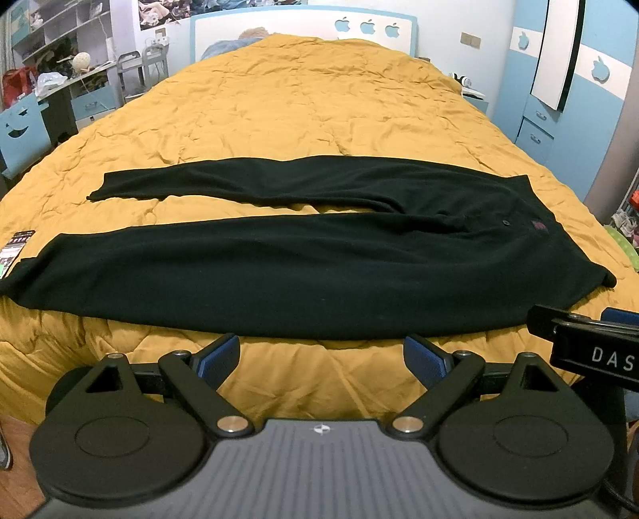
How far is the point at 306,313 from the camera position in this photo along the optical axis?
26.7 cm

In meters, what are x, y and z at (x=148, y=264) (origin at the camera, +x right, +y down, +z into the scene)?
(-0.186, -0.004, 0.284)

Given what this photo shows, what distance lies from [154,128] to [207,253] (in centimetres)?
63.3

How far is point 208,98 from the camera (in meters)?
0.877

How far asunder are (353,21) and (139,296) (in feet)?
6.698

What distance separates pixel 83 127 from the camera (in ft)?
4.757

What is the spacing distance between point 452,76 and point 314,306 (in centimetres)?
221.8

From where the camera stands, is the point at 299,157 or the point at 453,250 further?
the point at 299,157

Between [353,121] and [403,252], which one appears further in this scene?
[353,121]

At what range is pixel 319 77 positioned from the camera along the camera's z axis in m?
1.123

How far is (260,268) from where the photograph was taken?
11.76 inches

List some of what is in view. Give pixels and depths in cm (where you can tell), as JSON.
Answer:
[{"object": "phone", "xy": [15, 249]}, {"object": "mustard-yellow quilt", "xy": [303, 107], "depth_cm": 79.9}]

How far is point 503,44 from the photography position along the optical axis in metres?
1.457

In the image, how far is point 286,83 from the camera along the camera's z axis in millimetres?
1048

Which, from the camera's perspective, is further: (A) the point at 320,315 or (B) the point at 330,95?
(B) the point at 330,95

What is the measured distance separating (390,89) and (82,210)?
3.689ft

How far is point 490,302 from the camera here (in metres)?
0.284

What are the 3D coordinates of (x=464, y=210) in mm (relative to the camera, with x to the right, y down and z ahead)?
(217, -88, 417)
